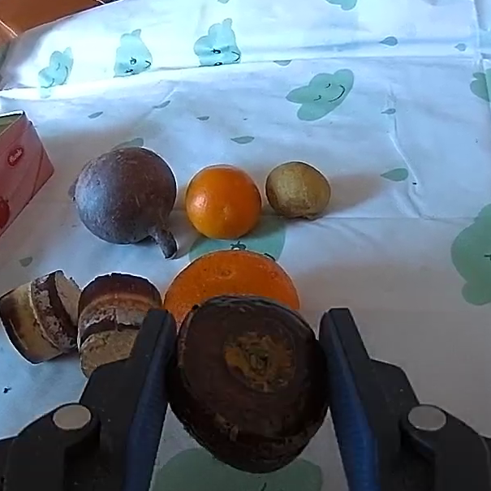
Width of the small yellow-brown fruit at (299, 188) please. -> 0.029 m.
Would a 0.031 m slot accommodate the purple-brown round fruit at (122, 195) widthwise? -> No.
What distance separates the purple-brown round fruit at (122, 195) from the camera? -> 0.220 m.
